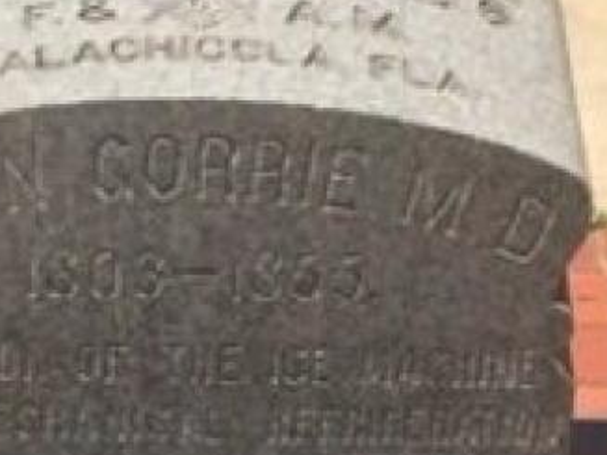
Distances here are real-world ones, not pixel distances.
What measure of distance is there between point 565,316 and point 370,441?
0.28 m

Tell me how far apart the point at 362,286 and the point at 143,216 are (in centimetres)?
27

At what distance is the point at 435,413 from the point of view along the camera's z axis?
3.62 metres

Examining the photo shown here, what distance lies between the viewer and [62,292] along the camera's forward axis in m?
3.50

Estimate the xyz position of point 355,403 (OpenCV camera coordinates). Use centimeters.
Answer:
(6, 21, 361)

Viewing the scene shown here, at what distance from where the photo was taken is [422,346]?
11.7ft

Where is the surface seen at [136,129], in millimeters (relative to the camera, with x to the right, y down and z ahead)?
(-189, -111, 3397)

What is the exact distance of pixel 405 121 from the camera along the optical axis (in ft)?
11.2

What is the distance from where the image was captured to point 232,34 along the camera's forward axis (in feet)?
11.5

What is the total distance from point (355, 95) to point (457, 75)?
0.55ft

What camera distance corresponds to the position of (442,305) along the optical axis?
140 inches

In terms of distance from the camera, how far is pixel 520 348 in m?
3.59

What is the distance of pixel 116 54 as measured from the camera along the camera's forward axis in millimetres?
3463

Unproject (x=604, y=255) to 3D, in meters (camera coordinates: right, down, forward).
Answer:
(0.56, 0.05, 5.66)

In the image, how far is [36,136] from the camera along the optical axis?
340 cm
